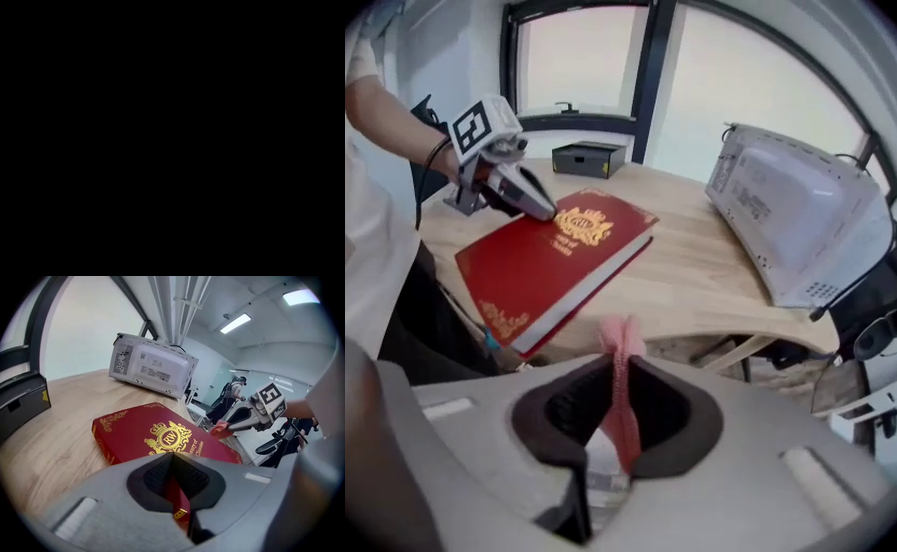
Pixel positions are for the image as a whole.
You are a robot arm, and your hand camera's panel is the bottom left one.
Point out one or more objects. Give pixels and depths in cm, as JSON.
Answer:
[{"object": "gold crowned crest", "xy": [167, 434], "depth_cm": 14.9}]

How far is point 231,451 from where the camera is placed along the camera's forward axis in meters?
0.16

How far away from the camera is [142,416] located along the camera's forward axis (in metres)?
0.16

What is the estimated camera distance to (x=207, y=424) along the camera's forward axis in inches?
88.43

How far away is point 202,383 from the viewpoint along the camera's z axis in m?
3.45

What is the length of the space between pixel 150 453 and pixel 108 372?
27.59 inches

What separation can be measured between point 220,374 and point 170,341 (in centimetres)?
262.2

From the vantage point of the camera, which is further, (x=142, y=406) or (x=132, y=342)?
(x=132, y=342)

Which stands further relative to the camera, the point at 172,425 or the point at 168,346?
the point at 168,346

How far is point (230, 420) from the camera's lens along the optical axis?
229mm

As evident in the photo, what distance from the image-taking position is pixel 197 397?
146.92 inches

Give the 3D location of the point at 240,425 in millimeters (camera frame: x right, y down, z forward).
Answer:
(200, 36, 196)

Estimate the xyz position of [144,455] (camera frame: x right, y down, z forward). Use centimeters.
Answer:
(-3.7, 5.7, 9.8)

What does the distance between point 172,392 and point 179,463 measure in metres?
0.39

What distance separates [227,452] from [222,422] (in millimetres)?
102

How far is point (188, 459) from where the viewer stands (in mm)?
82

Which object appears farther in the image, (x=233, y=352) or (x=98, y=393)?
(x=233, y=352)

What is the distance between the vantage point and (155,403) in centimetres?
22.4
